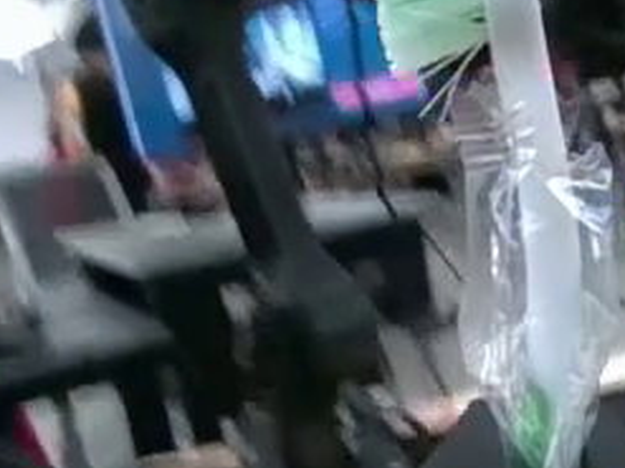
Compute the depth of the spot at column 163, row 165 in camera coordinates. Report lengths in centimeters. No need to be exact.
145 cm
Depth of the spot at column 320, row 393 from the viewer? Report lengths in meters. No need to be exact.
0.59 m
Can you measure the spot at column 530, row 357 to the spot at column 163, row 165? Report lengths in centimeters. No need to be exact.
140 cm
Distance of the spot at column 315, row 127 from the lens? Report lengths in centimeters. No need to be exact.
115 cm
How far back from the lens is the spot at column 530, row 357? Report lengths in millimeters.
80 mm
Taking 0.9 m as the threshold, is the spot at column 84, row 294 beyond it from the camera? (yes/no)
yes
